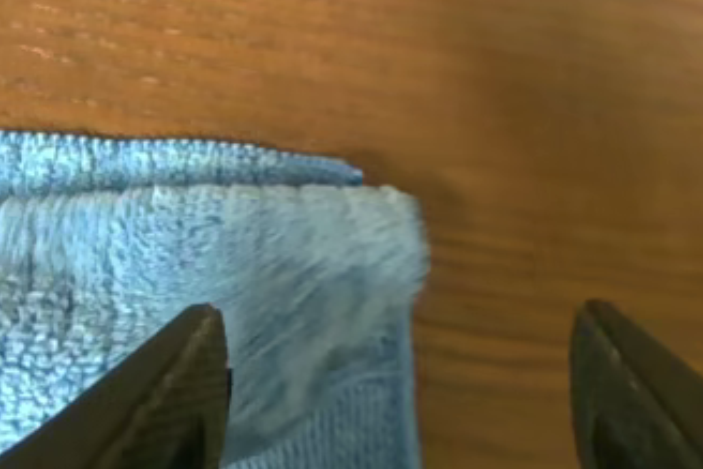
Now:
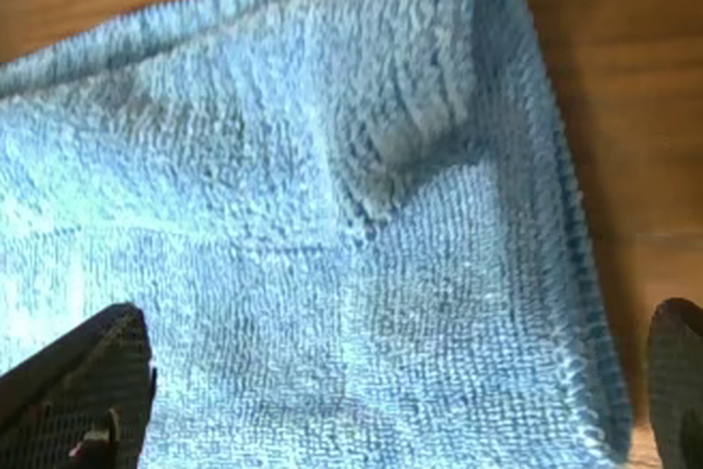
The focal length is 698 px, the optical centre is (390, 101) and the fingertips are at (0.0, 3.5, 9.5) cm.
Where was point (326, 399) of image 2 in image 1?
out of view
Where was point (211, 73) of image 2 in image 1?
[33, 244]
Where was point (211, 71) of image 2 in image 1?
[34, 241]
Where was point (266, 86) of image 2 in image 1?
[127, 268]
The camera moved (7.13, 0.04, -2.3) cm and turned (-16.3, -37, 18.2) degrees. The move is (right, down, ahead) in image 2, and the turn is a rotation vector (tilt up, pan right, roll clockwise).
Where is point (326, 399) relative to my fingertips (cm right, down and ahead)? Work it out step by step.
In image 1: out of view, so can't triangulate
Depth ≈ 15.6 cm
Right of the camera = (x - centre x) · depth / focal length = (326 - 390) · 15.6 / 698 = -1.4 cm
Down from the camera = (y - centre y) · depth / focal length = (399 - 101) · 15.6 / 698 = 6.7 cm
From the fingertips = (right, down, depth) - fingertips = (-1.4, 6.7, 15.6) - (0.0, 3.5, 9.5) = (-1.4, 3.2, 6.1) cm
Would closing now pinch that exact spot? no
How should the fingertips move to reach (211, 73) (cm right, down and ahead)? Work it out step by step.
In image 1: (33, 244)
Lens distortion: small
With the camera's turn undone = (33, 244) rotated by (16.3, 37, -18.2) degrees = (535, 60)
Shift in x = 535 - 211 = 324 px
Pixels from centre = 535 - 390 = 145 px
Depth = (focal length · move right - pixels from centre · move ahead) / shift = (698 · 7.13 - 145 · (-2.3)) / 324 = (4976.74 - (-333.5)) / 324 = 5310.24 / 324 = 16.4 cm
Right of the camera = (x - centre x) · depth / focal length = (211 - 390) · 16.4 / 698 = -4.2 cm
Down from the camera = (y - centre y) · depth / focal length = (73 - 101) · 16.4 / 698 = -0.7 cm
From the fingertips = (right, down, depth) - fingertips = (-4.2, -0.7, 16.4) - (0.0, 3.5, 9.5) = (-4.2, -4.2, 6.9) cm
Would closing now pinch that exact spot? no
